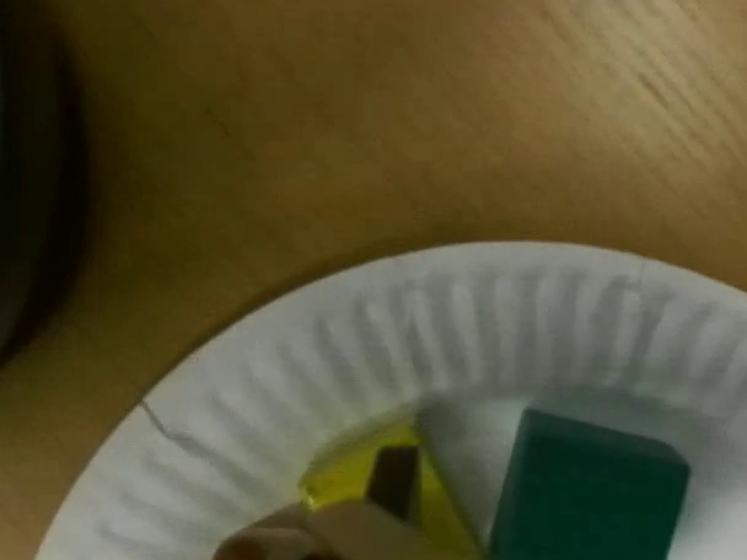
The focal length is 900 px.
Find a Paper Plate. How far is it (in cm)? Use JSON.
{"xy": [456, 333], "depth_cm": 19.9}
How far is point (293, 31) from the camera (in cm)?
19.9
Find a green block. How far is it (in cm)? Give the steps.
Location: (597, 480)
Opposite edges: (502, 489), (673, 532)
Size in the image = √((673 - 502)² + (532 - 489)²) = 176 px
Physical size ≈ 3.6 cm
Depth = focal length · physical size / size in the image = 900 · 3.6 / 176 = 18.4 cm
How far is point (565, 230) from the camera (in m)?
0.203
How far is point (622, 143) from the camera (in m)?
0.202
